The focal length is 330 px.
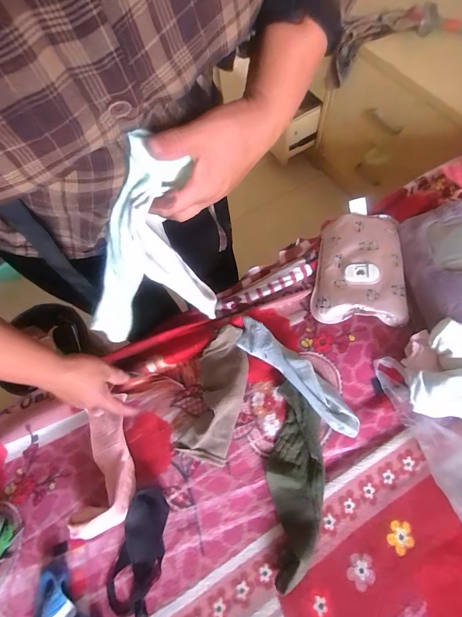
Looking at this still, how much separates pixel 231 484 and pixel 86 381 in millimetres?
256

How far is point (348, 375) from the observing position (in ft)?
1.74

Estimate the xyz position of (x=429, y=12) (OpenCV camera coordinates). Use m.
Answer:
(0.542, -0.808, 0.896)

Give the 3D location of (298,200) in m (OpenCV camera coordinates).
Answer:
(0.297, -0.474, 1.432)

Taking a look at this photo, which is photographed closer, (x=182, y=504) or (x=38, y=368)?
(x=38, y=368)

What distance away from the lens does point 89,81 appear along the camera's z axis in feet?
0.49

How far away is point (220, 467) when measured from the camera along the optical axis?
1.579 ft

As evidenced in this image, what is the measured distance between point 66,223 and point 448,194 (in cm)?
74.9

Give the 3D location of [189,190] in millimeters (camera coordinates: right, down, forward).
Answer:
(-35, -99, 275)

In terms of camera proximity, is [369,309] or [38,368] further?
[369,309]

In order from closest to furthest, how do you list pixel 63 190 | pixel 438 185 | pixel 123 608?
pixel 63 190
pixel 123 608
pixel 438 185

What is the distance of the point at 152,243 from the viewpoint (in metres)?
0.32

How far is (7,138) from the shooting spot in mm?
150

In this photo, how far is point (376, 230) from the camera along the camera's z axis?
24.45 inches

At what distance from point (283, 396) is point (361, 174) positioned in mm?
957

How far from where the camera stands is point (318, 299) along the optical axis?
23.52 inches

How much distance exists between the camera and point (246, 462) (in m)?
0.49

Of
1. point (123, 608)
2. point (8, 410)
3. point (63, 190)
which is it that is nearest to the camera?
point (63, 190)

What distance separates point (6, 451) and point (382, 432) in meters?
0.59

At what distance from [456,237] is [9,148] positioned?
628mm

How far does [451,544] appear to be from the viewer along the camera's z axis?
1.521ft

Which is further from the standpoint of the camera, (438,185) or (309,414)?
(438,185)

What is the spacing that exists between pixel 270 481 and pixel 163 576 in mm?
189
